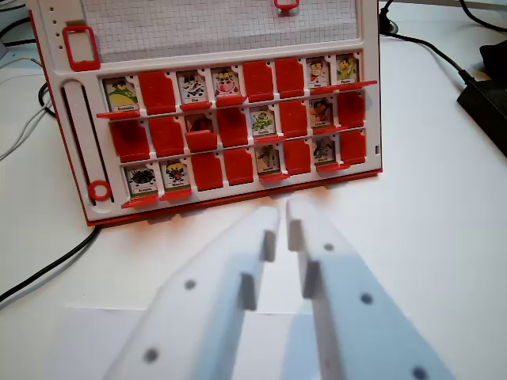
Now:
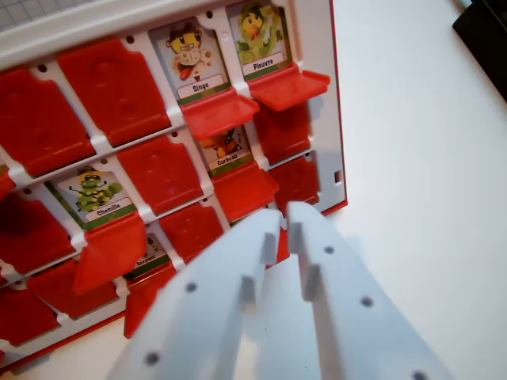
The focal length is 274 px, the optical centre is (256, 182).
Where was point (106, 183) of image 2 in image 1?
[267, 118]
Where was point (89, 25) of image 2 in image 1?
[289, 51]
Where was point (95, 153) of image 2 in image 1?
[273, 99]
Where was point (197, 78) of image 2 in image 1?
[317, 81]
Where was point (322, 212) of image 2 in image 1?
[366, 173]
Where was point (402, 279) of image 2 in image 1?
[416, 220]
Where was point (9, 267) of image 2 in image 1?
[220, 141]
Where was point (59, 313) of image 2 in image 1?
[225, 179]
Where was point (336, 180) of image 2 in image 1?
[376, 152]
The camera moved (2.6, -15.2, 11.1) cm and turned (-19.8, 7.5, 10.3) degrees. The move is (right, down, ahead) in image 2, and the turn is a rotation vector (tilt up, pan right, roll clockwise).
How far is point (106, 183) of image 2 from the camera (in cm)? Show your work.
Match in image 1: (267, 118)
Lens distortion: small
Without the rotation = (267, 118) rotated by (19.8, -7.5, -10.3) degrees = (207, 6)
Disparity in y = 6 − 183 = -177 px
Pixels from centre = 6 − 182 = -176 px
Depth = (focal length × move down − pixels from centre × move ahead) ÷ disparity = (274 × (-15.2) − (-176) × 11.1) ÷ (-177) = (-4164.8 − (-1953.6)) ÷ (-177) = -2211.2 ÷ (-177) = 12.5 cm
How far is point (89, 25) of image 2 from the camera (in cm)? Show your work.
Match in image 1: (289, 51)
Lens distortion: small
Without the rotation = (289, 51) rotated by (19.8, -7.5, -10.3) degrees = (216, -96)
Disparity in x = 216 − 89 = 127 px
Pixels from centre = 216 − 256 = -40 px
Depth = (focal length × move right − pixels from centre × move ahead) ÷ disparity = (274 × 2.6 − (-40) × 11.1) ÷ 127 = (712.4 − (-444)) ÷ 127 = 1156.4 ÷ 127 = 9.1 cm
